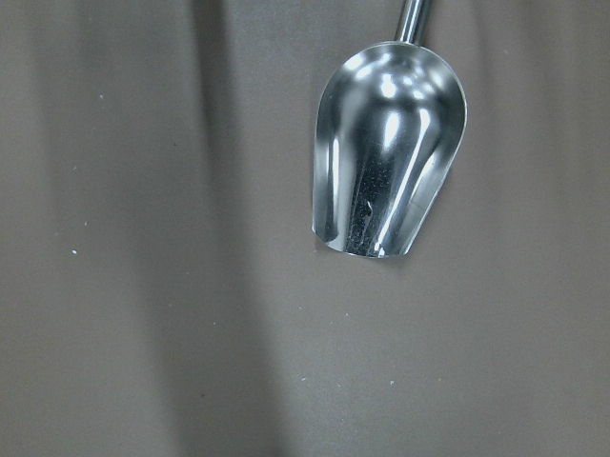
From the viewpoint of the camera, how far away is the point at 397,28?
313mm

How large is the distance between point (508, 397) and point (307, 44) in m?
0.309

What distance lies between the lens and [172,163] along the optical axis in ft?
1.084

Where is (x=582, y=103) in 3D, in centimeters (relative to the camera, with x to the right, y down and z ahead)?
(20.4, -9.2, 32.4)

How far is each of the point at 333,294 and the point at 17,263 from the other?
24.3 centimetres

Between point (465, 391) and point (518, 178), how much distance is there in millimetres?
168

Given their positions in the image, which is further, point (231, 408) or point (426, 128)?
point (231, 408)

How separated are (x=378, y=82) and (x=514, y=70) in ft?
0.357

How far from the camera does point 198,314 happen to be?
339 mm

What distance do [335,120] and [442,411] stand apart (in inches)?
9.33

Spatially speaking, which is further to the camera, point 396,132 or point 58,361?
point 58,361

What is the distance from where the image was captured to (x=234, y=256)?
0.335 m

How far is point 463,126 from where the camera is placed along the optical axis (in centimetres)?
29.6

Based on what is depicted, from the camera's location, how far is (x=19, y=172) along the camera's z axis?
0.332 meters

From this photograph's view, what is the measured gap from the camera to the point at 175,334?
340mm

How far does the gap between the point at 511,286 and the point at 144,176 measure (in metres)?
0.289

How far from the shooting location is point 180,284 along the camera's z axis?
337 mm

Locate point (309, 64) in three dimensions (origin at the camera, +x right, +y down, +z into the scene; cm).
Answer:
(0.2, -12.0, 32.5)

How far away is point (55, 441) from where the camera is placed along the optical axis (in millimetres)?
346

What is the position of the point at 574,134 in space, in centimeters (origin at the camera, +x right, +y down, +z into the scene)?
(19.9, -6.9, 32.6)

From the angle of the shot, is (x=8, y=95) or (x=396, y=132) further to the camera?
(x=8, y=95)
